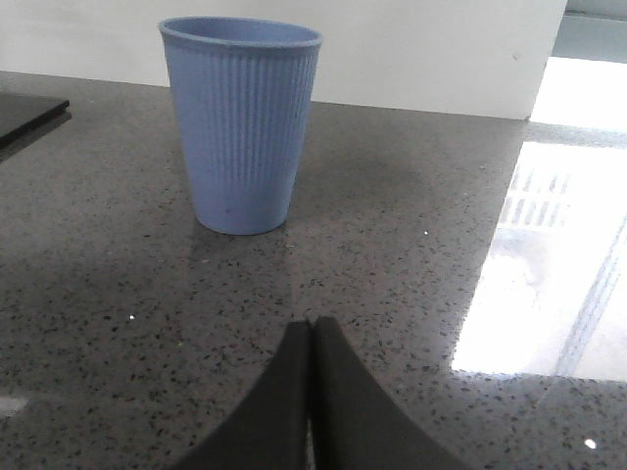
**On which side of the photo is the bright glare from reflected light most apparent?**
The bright glare is most apparent on the right side of the photo.

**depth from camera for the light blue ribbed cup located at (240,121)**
23.6 cm

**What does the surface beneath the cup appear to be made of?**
The surface appears to be made of polished, speckled stone, such as granite.

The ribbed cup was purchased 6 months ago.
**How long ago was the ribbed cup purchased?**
The ribbed cup was purchased 6 months ago.

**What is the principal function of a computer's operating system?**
Managing hardware and software resources

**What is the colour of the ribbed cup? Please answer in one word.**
Blue

